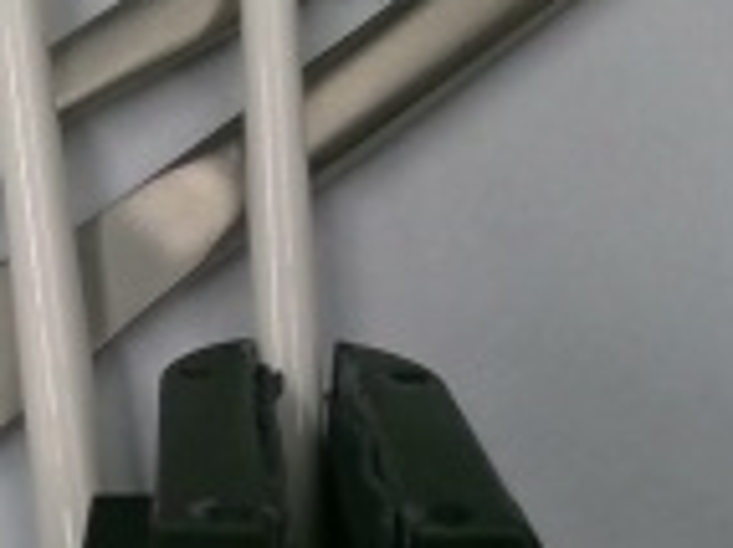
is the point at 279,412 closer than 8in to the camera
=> Yep
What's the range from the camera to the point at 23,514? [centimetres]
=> 10.2cm
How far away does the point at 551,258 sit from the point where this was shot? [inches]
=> 4.8in
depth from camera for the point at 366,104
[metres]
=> 0.122m
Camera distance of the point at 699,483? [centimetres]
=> 11.5cm
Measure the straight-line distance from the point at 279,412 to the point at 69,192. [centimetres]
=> 4.0cm
